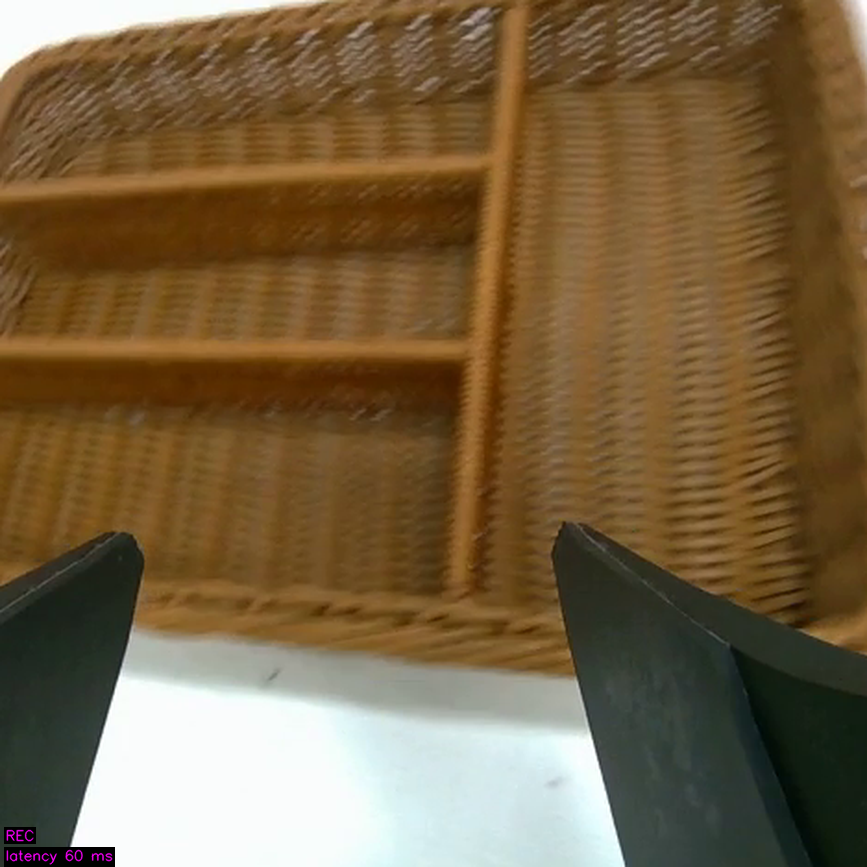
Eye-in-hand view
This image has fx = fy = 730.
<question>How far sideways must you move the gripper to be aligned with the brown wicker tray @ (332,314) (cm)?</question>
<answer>1.1 cm left</answer>
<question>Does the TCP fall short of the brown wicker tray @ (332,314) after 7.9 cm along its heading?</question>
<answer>yep</answer>
